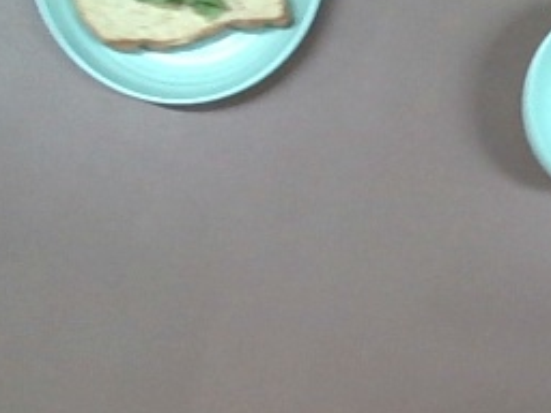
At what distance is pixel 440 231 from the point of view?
0.592 meters

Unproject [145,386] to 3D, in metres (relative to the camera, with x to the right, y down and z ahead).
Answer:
(-0.094, 0.133, 0.621)

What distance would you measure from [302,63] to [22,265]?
0.820 feet

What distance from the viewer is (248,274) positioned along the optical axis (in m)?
0.609

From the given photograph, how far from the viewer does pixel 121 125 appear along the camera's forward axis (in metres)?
0.615

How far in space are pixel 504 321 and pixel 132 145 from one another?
0.973 feet

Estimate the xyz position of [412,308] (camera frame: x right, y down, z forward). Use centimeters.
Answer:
(10.0, 7.4, 59.7)

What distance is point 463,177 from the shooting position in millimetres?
589

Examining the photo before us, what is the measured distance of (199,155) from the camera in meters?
0.610

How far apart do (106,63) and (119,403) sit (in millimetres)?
245

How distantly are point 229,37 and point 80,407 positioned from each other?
11.43 inches

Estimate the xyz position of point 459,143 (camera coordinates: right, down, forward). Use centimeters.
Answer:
(13.2, -4.5, 58.8)

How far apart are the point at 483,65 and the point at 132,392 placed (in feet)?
1.141

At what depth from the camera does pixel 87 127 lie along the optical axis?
0.618 metres

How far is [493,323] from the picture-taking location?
0.590 meters

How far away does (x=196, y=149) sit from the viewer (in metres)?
0.610

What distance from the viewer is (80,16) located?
0.600m

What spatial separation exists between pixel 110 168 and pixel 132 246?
0.057 m
